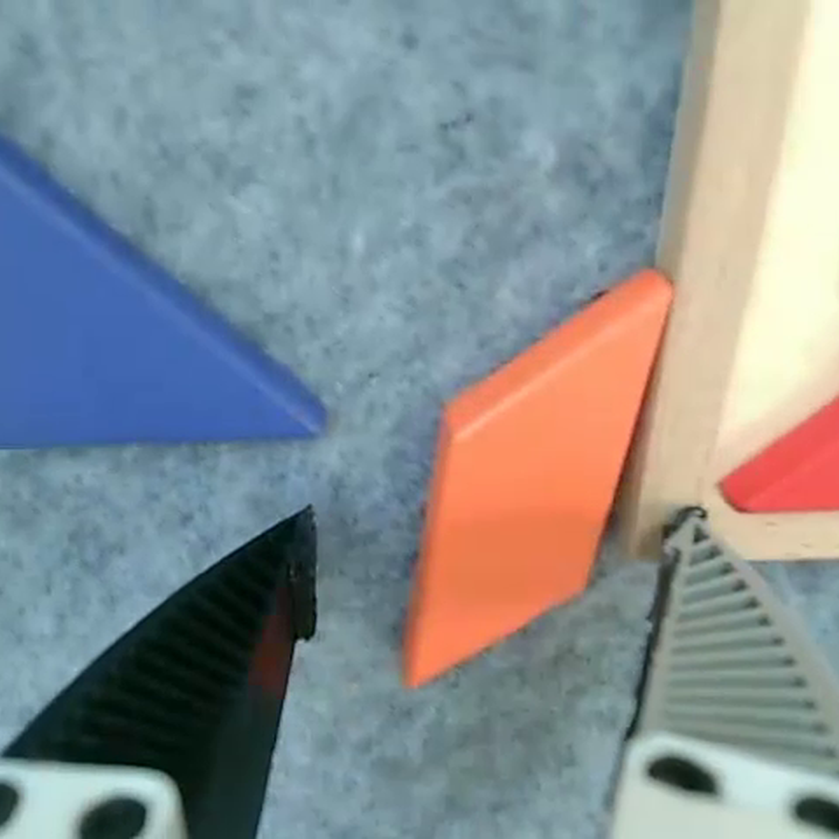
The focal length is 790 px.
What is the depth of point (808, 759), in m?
0.076
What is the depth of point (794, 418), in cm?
11.6
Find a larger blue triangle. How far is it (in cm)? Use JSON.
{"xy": [65, 298], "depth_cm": 9.5}
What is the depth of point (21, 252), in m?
0.092
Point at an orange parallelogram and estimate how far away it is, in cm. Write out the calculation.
Location: (535, 474)
Endpoints: (439, 449), (611, 501)
Apparent size = √((611 - 439)² + (501 - 449)²) = 180 px
Actual size ≈ 2.6 cm
Depth = focal length × actual size / apparent size = 790 × 2.6 / 180 = 11.4 cm
